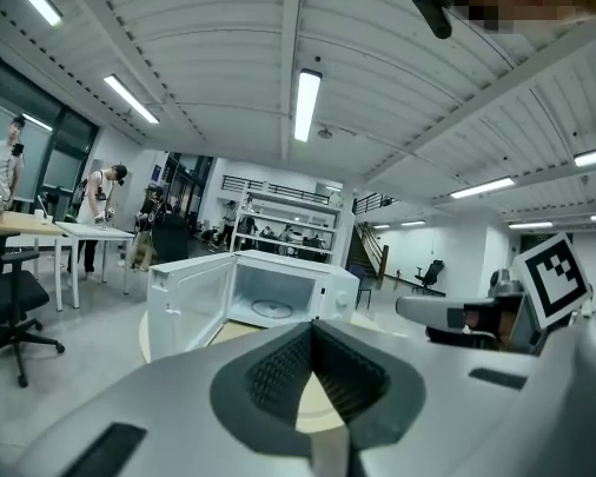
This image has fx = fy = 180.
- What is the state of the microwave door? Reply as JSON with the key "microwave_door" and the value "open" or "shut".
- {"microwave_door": "open"}
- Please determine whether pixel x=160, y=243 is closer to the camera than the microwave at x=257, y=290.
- No
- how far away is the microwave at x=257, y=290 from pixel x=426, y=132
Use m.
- 2.79 m
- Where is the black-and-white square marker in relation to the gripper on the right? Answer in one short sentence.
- The black-and-white square marker is attached to the gripper on the right.
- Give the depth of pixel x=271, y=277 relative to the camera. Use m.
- 0.84 m
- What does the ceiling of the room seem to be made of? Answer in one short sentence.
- The ceiling seems to be made of white corrugated metal panels with beams.
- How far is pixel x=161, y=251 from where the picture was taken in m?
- 1.68 m
